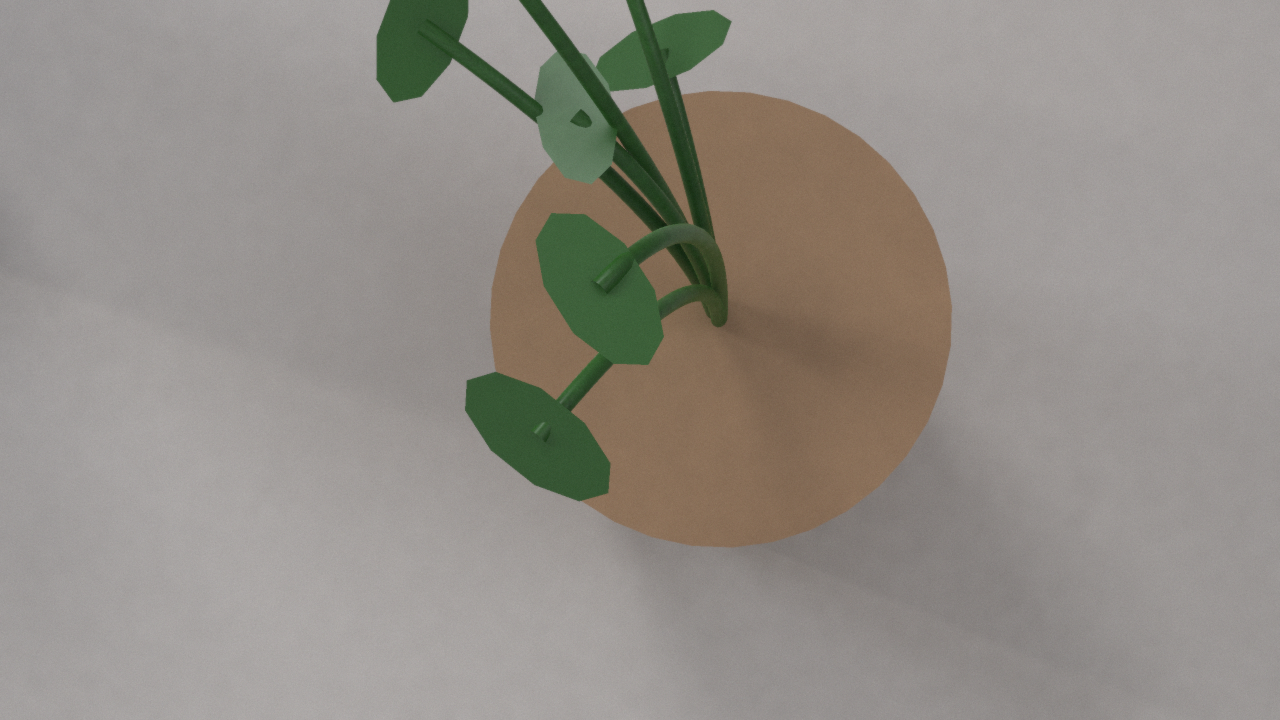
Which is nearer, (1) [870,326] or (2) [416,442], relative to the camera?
(1) [870,326]

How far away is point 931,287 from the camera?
0.858 meters

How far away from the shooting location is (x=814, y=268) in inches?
33.82

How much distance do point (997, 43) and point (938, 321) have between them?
14.9 cm

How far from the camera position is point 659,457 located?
852 millimetres

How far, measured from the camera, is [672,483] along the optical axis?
2.794 ft

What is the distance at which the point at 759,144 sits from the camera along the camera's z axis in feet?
2.834

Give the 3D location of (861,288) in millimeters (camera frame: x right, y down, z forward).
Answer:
(57, -18, 858)

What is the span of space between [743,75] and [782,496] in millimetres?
173

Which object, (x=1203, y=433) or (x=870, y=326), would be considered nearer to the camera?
(x=870, y=326)

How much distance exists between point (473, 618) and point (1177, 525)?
0.671 feet

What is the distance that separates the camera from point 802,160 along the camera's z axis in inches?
33.98

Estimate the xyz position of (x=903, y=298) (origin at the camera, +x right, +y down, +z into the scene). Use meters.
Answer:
(0.068, -0.016, 0.858)

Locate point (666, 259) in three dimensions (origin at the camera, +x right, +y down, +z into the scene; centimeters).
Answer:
(0.7, -2.6, 86.0)

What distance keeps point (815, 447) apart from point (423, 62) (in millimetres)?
161

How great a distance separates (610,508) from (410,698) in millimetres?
130

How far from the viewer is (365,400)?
964 mm

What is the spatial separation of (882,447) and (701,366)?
0.051 metres

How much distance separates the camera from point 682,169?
0.796 metres

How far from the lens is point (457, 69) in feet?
3.206

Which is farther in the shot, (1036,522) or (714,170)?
(1036,522)
